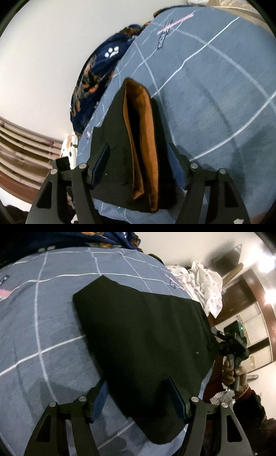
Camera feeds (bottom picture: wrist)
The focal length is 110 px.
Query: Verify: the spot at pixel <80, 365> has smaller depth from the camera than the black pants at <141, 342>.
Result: yes
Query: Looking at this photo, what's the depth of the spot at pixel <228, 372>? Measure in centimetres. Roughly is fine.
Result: Looks like 25 cm.
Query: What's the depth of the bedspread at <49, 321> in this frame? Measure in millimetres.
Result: It's roughly 100 mm from the lens.
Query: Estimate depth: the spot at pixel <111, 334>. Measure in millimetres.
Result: The spot at pixel <111, 334> sits about 117 mm away.
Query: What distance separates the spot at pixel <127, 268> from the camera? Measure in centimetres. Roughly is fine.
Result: Roughly 25 cm.
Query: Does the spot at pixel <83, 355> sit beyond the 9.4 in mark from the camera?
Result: no
